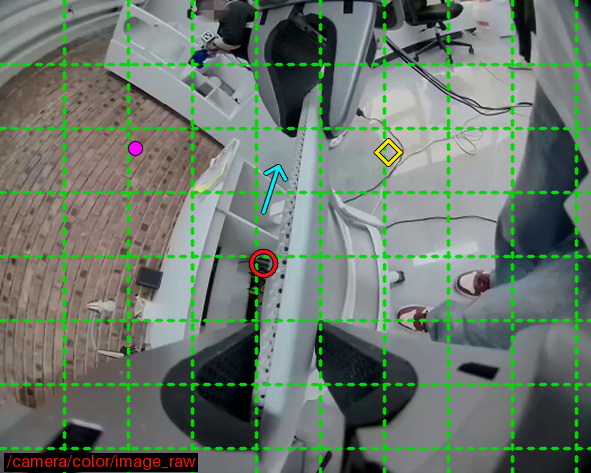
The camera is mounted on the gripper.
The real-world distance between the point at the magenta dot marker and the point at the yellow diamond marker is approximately 1677 millimeters.
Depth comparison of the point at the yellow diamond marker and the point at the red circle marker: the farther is the point at the red circle marker.
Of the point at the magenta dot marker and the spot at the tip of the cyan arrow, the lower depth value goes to the point at the magenta dot marker.
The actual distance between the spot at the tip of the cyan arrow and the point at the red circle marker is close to 963 millimeters.
